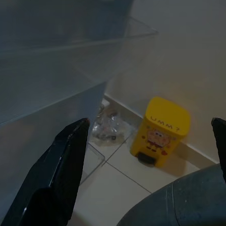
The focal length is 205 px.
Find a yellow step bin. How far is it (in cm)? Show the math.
Pixel: (160, 131)
Edge pixels: (140, 125), (181, 141)
Apparent size = sqrt((181 - 140)^2 + (141 - 125)^2) = 44 px
Actual size ≈ 20.5 cm
Distance from the camera = focal length * actual size / apparent size = 205 * 20.5 / 44 = 95.5 cm
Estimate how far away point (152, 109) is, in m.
1.00
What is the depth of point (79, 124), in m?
0.10
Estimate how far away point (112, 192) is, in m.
0.88
